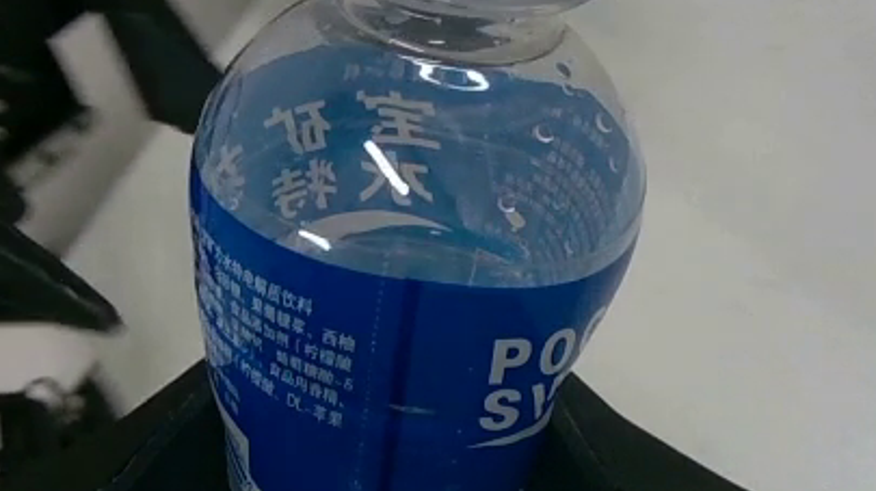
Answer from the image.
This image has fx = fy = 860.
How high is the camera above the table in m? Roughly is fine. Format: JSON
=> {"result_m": 0.54}
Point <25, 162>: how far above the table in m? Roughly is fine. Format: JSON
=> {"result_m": 0.38}
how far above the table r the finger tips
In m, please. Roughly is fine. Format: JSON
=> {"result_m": 0.42}
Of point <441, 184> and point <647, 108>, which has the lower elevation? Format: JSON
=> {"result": "point <647, 108>"}
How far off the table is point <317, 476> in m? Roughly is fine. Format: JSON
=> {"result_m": 0.45}
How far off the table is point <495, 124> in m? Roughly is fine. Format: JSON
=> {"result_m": 0.46}
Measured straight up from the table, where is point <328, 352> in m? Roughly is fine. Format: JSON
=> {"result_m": 0.46}
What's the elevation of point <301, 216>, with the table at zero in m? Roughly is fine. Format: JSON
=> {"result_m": 0.47}
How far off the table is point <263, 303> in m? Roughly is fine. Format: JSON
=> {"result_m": 0.47}
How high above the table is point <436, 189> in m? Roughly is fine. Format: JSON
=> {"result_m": 0.46}
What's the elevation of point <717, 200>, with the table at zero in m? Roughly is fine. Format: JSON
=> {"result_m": 0.00}
